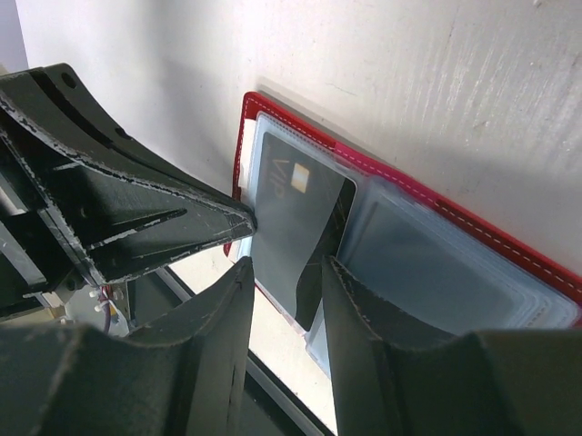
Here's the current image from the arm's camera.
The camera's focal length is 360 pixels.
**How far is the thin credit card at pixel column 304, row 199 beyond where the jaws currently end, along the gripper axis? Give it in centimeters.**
3.1 cm.

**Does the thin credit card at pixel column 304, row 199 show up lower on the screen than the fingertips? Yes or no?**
No.

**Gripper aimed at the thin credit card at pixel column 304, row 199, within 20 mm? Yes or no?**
Yes.

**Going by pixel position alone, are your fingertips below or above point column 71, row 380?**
Above.

